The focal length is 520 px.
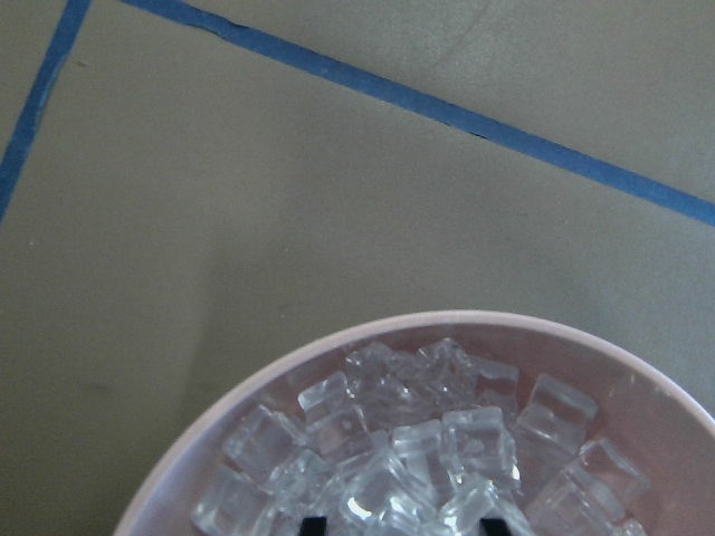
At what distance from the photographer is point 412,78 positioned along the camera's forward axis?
241 mm

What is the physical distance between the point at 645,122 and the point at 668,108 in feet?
0.045

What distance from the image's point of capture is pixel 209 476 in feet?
0.600

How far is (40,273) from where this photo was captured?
0.753 feet

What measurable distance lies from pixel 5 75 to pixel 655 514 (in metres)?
0.323

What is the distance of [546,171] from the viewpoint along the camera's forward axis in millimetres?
245

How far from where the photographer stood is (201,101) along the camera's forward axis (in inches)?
9.26

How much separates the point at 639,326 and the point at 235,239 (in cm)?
19.5

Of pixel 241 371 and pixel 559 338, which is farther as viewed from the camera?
pixel 241 371

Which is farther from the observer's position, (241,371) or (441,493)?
(241,371)

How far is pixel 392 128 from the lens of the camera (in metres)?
0.240

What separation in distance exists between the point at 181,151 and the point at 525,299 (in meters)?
0.173

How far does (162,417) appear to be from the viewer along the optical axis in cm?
23.2

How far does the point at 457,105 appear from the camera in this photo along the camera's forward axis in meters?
0.243

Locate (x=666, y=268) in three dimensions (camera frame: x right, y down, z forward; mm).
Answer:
(148, 1, 248)

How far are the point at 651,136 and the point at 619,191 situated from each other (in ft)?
0.103

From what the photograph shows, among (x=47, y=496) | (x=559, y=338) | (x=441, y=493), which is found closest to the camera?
(x=559, y=338)

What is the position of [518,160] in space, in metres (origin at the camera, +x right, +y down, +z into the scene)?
(0.076, -0.050, 0.244)

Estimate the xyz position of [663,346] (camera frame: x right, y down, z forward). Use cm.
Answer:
(14.6, 3.9, 24.7)

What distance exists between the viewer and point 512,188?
0.244m

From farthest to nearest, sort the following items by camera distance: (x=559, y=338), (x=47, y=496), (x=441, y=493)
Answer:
(x=47, y=496), (x=441, y=493), (x=559, y=338)

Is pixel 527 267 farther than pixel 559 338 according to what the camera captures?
Yes

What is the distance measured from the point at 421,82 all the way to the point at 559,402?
6.00 inches
